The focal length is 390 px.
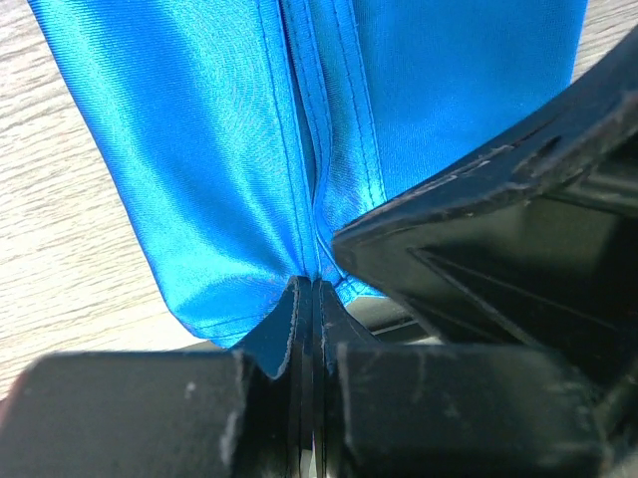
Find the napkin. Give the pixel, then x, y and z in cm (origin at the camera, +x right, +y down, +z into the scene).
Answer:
(239, 149), at (-2.7, -3.1, 13.3)

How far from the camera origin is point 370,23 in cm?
12.5

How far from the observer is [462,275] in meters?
0.09

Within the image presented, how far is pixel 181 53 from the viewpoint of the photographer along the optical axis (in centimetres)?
12.1

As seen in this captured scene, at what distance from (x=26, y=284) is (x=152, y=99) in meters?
0.11

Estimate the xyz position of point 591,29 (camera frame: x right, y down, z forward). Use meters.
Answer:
(0.097, -0.076, 0.138)

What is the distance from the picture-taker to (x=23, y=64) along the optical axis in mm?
125

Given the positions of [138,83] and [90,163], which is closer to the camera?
[138,83]

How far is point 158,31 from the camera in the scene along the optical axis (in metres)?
0.12

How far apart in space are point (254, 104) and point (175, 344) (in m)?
0.13

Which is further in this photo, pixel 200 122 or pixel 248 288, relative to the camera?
pixel 248 288

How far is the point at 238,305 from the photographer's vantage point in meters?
0.15

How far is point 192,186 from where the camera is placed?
0.14 meters

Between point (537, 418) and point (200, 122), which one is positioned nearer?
point (537, 418)

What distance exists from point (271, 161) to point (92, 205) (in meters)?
0.08

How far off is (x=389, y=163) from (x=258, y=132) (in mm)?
51

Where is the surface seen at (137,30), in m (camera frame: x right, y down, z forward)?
(-0.055, -0.063, 0.116)

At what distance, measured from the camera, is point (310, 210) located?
14.1cm
